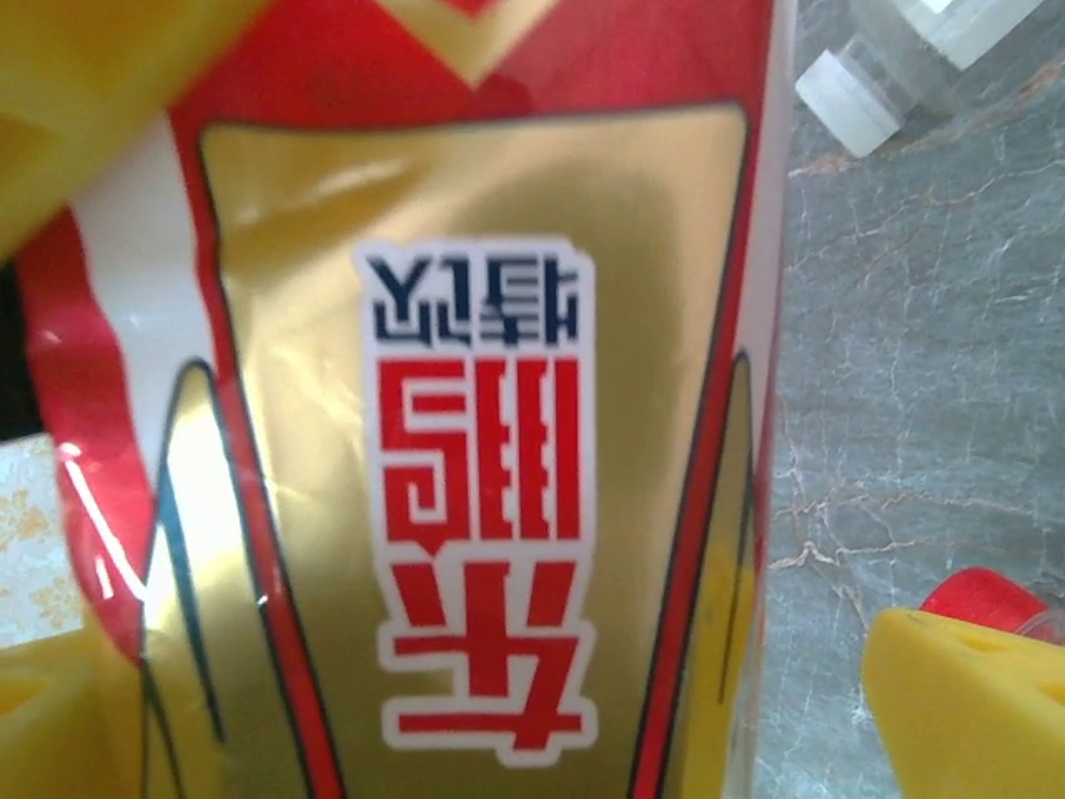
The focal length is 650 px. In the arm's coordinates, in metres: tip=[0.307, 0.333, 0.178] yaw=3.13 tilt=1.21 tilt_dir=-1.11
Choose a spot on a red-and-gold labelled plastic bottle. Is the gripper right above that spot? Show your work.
Red-and-gold labelled plastic bottle: pixel (483, 416)
Going straight down, the gripper lands at: (978, 702)
Offset right in the image ≈ 0.034 m, after correcting for the viewing angle (in raw pixels, the point is left of the landing spot)
Offset up in the image ≈ 0.010 m
Image right, in the arm's axes = (cos(yaw), sin(yaw)) = (cos(3.13), sin(3.13)) = (-1.000, 0.012)
Image up, in the arm's axes = (-sin(yaw), cos(yaw)) = (-0.012, -1.000)
Move = offset right × image right + offset up × image up = 0.034 × (-1.000, 0.012) + 0.010 × (-0.012, -1.000) = (-0.034, -0.010) m
Goal = tip + move = (0.307, 0.333) + (-0.034, -0.010) = (0.273, 0.323) m
Length of the move = √((-0.034)² + (-0.010)²) = 0.035 m
Lined up (within 0.02 m)? 0.035 ≥ 0.02, so no
